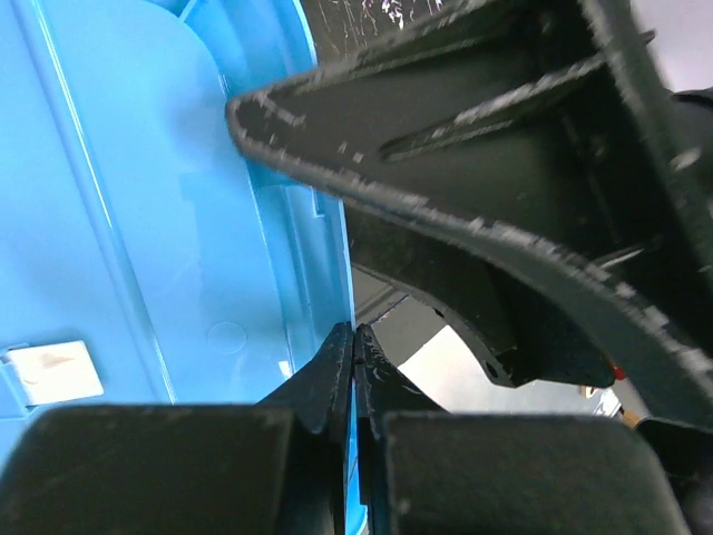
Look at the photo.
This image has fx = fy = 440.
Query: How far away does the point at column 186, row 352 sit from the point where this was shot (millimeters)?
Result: 162mm
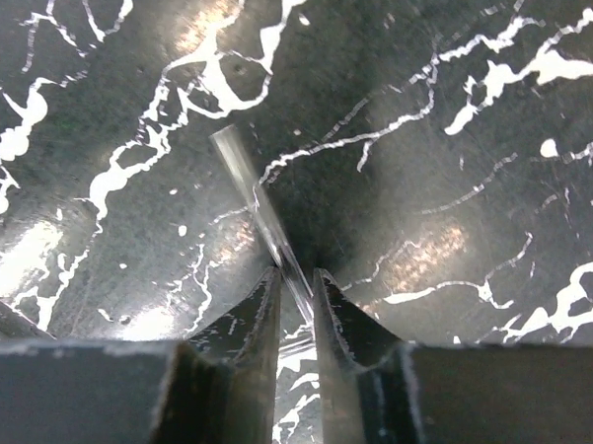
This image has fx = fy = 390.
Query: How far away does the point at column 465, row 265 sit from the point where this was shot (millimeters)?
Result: 147mm
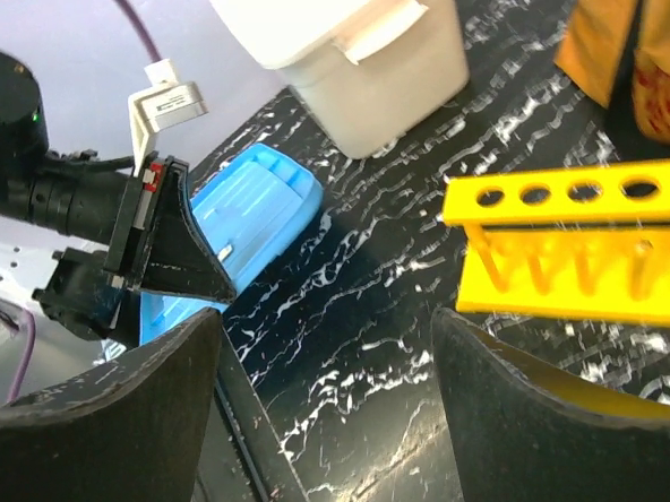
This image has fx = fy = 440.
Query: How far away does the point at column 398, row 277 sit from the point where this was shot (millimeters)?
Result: 448mm
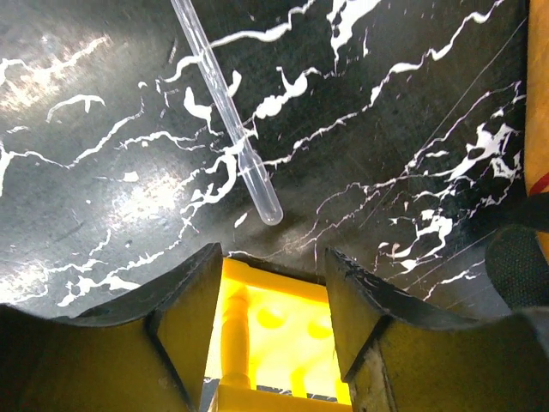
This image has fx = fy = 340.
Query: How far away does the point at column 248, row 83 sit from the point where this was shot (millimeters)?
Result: 155mm
